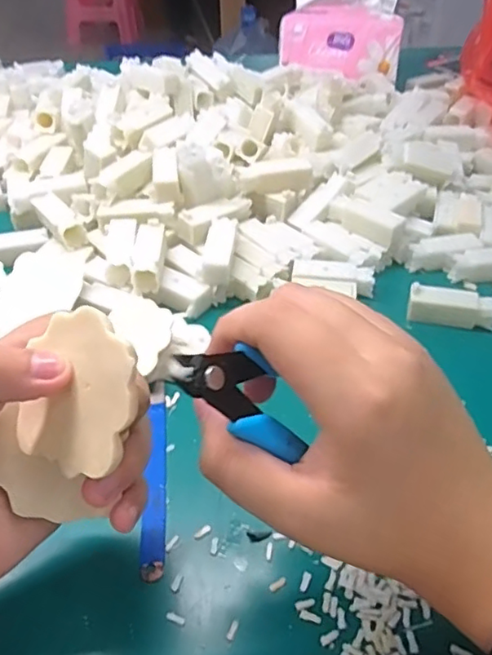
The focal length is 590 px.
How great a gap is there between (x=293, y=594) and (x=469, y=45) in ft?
2.001

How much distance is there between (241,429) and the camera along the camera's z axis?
19.8 centimetres

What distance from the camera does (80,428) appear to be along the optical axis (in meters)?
0.204

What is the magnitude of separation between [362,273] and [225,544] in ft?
0.758

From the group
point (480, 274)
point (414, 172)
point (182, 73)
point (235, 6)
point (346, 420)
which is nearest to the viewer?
point (346, 420)

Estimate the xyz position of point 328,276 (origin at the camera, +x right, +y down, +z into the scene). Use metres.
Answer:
(0.061, -0.037, 0.434)

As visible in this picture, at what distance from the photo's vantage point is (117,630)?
259mm

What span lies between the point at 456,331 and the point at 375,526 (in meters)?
0.253

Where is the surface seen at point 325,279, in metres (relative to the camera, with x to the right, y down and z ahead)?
(0.058, -0.035, 0.433)

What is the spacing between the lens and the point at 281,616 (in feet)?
0.859

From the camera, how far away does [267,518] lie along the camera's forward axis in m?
0.198

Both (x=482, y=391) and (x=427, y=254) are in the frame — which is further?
(x=427, y=254)

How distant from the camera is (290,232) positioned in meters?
0.479

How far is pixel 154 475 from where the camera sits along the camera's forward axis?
319mm

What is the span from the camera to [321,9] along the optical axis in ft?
2.333

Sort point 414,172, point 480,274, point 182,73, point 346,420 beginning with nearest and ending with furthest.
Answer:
point 346,420
point 480,274
point 414,172
point 182,73

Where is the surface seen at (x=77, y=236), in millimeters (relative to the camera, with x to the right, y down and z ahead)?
(-130, -70, 459)

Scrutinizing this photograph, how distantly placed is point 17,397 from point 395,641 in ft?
0.631

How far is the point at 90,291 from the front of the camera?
41.7cm

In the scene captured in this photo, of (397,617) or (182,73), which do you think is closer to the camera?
(397,617)

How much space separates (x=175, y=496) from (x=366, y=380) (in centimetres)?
16.6

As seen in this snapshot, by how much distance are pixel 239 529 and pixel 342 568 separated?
0.055 metres

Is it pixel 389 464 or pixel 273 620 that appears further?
pixel 273 620
